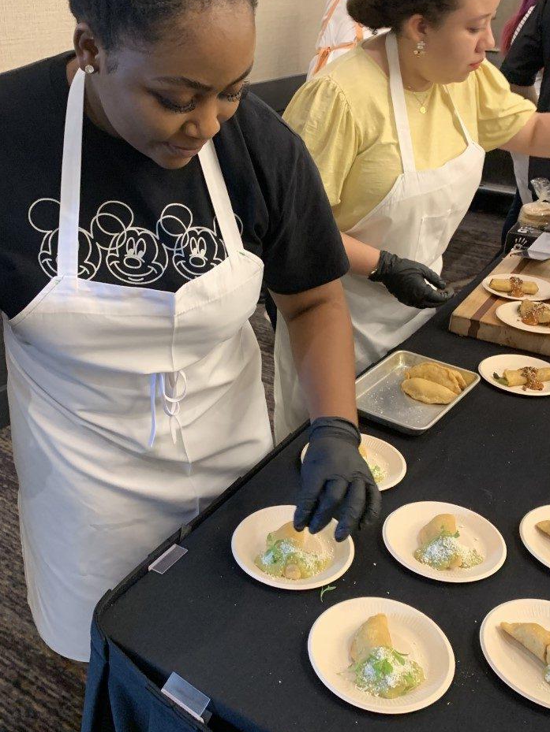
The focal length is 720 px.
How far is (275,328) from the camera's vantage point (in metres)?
1.79

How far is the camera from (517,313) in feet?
5.27

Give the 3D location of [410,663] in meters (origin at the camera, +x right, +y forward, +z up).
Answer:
(0.16, 0.86, -0.34)

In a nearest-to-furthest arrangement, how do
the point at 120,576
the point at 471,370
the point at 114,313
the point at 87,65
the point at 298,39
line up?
the point at 87,65 → the point at 114,313 → the point at 120,576 → the point at 471,370 → the point at 298,39

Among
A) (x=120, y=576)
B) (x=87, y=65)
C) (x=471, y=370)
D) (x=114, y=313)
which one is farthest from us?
(x=471, y=370)

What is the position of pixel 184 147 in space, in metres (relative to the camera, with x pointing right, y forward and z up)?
(-0.11, 0.86, 0.26)

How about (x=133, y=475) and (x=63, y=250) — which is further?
(x=133, y=475)

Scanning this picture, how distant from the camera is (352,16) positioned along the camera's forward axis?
1.66 meters

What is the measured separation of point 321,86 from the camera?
1506mm

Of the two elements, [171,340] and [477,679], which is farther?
[171,340]

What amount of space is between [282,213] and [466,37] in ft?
2.28

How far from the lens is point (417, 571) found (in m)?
0.98

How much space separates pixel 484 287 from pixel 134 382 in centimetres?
98

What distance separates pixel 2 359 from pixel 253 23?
6.60 ft

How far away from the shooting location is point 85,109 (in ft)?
3.10

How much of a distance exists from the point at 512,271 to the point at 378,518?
1074 millimetres

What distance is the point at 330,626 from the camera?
905 millimetres

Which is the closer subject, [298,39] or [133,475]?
[133,475]

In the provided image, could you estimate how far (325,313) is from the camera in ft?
4.05

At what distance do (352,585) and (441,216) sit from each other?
101cm

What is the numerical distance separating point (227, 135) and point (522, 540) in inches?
27.8

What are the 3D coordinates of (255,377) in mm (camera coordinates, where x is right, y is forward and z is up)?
(-36, 1333, -19)

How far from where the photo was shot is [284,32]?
3.53 metres
